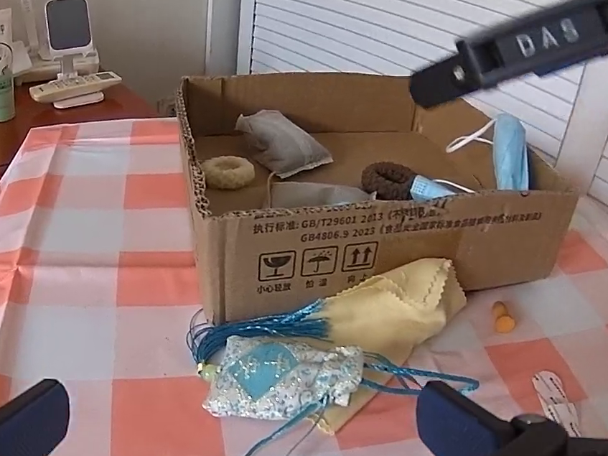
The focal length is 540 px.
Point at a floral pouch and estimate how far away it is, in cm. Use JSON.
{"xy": [286, 376], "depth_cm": 25.4}
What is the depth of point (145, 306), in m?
0.323
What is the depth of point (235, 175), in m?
0.396
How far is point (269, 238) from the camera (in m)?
0.278
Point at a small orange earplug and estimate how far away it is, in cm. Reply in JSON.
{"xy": [502, 320], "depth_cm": 31.6}
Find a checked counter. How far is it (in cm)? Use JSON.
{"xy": [77, 236], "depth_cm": 37.2}
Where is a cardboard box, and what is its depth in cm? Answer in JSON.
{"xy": [393, 243], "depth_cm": 29.7}
